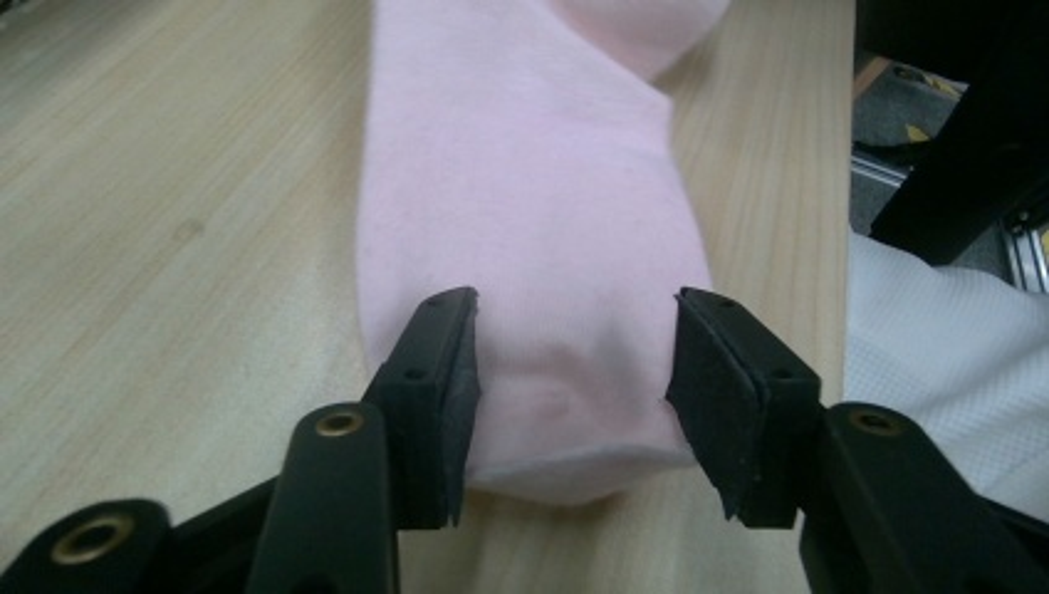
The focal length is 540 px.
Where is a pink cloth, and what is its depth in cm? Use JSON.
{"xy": [525, 204], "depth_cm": 12.1}
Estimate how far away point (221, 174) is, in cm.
12.5
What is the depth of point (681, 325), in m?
0.09
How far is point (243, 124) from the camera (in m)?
0.13
